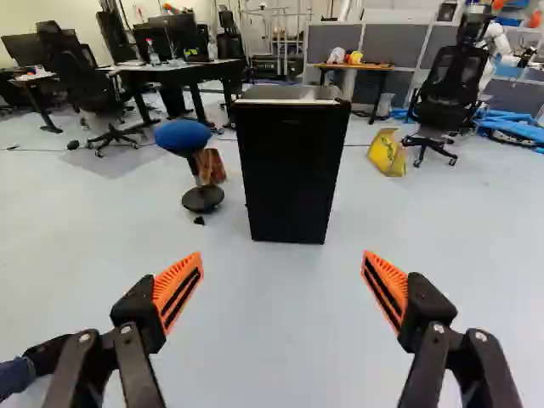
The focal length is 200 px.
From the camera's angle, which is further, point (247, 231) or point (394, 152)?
point (394, 152)

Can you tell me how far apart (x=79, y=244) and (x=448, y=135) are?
11.788 feet

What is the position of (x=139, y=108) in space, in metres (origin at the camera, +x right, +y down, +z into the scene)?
(-2.009, -1.482, 2.870)

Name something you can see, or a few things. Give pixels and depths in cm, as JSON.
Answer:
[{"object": "blue-topped stool", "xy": [182, 136], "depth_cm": 110.1}, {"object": "small black fridge", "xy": [291, 170], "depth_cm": 93.0}]

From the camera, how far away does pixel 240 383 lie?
74.1cm

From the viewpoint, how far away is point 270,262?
1150 millimetres

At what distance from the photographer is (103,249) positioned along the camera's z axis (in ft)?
4.050

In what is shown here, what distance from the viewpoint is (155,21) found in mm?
2020

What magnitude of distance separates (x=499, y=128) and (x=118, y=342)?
3774 mm

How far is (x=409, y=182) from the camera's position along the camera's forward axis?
176.2cm

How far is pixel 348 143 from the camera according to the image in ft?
7.968

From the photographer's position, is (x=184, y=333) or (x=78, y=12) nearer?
(x=184, y=333)

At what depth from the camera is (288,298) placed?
3.246 feet

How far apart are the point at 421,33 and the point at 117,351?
3.898 m

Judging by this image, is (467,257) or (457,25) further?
(457,25)

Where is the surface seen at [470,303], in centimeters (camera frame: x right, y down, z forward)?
(93.2, 44.6, 97.4)

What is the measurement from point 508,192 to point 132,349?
253.8cm

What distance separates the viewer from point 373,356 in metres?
0.819
